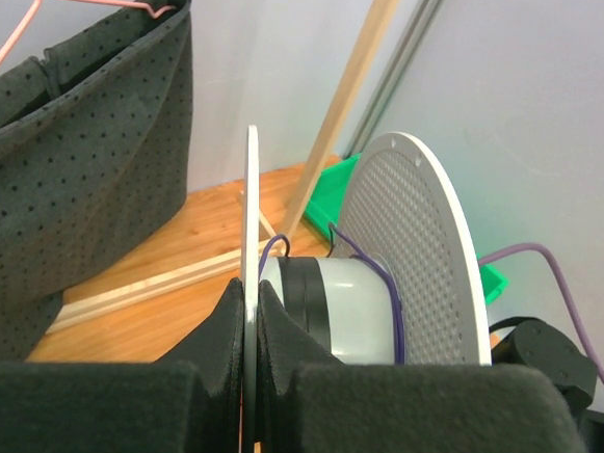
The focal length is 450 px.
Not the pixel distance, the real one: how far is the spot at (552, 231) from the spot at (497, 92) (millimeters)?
They're about 244 mm apart.
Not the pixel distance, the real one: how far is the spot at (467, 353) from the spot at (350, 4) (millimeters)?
They're about 707 mm apart.
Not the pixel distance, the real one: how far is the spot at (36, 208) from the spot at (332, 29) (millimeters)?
They're about 561 mm apart.
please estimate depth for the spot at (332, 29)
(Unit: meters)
It's 0.74 m away.
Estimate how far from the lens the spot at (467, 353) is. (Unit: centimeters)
13 cm, roughly.
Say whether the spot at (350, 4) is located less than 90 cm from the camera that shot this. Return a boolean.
true
